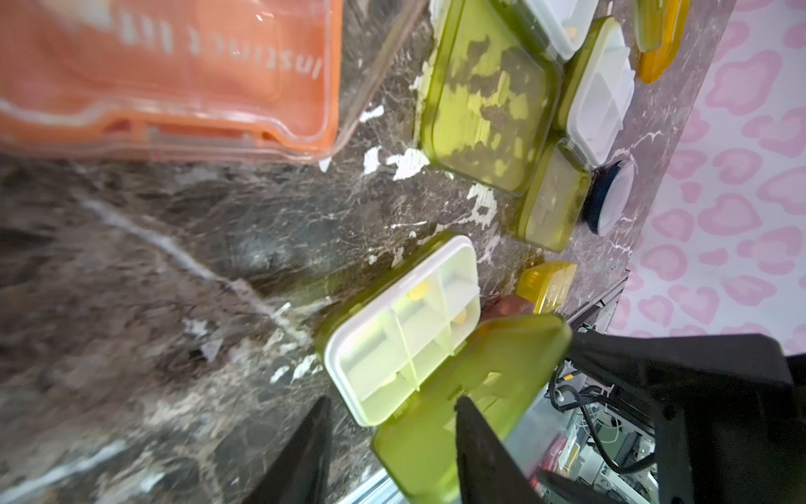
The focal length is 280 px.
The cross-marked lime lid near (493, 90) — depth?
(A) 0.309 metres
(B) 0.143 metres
(B)
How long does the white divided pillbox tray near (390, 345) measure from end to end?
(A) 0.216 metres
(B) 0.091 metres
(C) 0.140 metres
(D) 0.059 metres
(B)
